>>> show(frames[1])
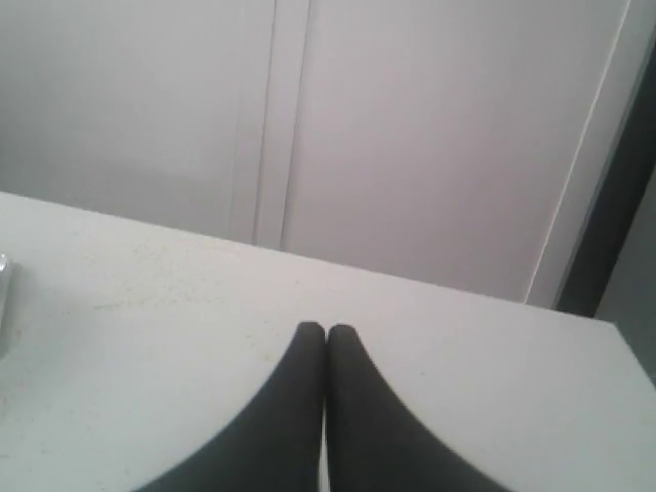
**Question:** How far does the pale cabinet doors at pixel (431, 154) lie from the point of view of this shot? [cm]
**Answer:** 102.8

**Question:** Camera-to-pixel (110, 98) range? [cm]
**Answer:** 108.2

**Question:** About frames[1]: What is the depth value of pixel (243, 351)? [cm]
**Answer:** 48.9

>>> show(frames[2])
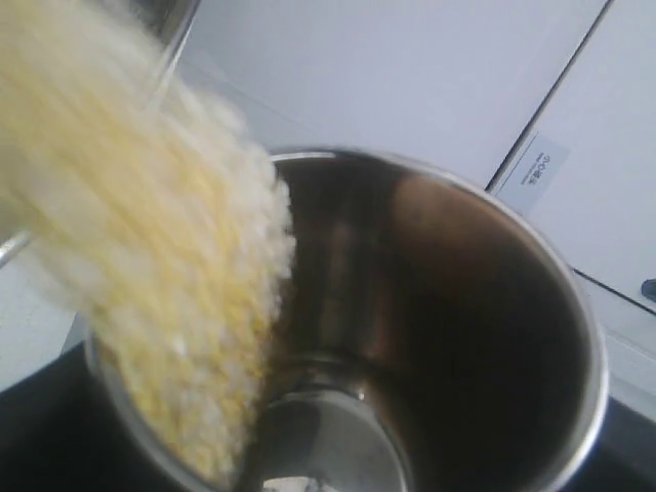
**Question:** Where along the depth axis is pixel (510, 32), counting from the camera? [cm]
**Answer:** 72.1

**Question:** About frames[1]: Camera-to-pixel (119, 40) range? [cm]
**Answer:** 103.1

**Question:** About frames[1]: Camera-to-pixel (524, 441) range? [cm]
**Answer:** 42.7

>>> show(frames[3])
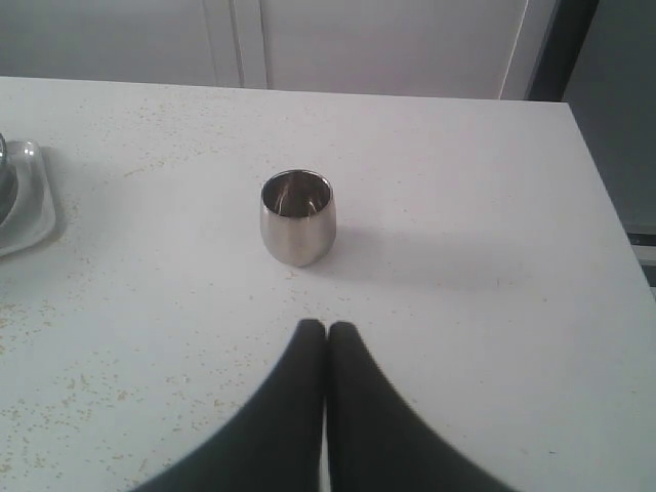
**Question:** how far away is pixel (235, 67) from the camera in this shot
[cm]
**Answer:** 118.8

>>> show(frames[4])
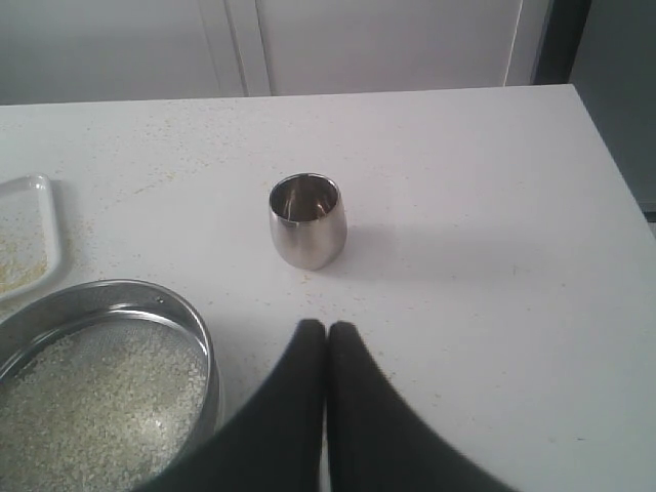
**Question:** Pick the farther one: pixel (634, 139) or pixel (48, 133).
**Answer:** pixel (634, 139)

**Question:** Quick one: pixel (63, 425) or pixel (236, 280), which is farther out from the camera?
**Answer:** pixel (236, 280)

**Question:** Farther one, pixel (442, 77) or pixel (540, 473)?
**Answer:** pixel (442, 77)

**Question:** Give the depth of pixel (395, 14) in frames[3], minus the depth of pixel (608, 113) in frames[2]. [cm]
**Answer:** 34.6

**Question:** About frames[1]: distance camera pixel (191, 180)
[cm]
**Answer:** 113.0

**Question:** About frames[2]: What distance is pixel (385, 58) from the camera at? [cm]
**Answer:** 75.4

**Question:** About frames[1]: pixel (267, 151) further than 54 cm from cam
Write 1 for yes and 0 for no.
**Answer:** 1

